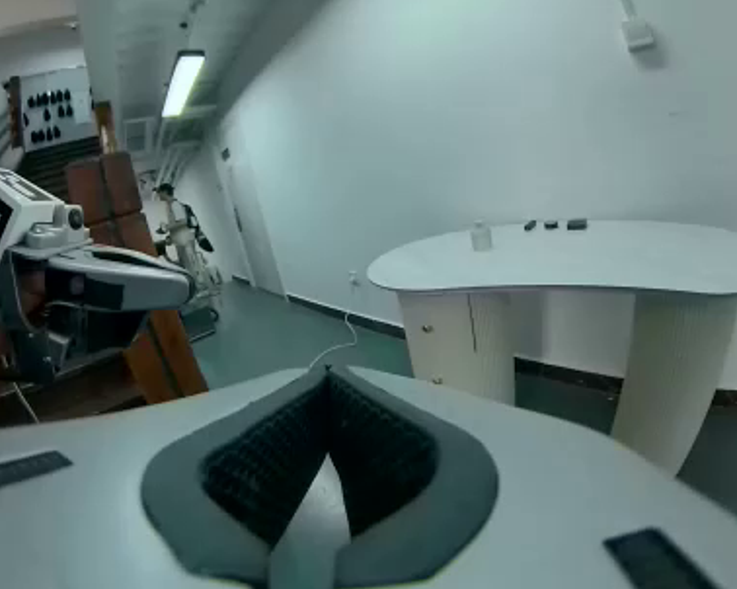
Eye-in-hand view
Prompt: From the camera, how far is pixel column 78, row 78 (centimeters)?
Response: 253.7 centimeters

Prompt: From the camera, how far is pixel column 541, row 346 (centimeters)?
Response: 133.8 centimeters

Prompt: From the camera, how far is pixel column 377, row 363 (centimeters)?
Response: 180.9 centimeters

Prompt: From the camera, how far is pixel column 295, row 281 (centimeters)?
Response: 283.4 centimeters

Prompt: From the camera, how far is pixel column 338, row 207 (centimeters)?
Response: 190.8 centimeters

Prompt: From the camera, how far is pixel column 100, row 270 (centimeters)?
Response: 15.6 centimeters

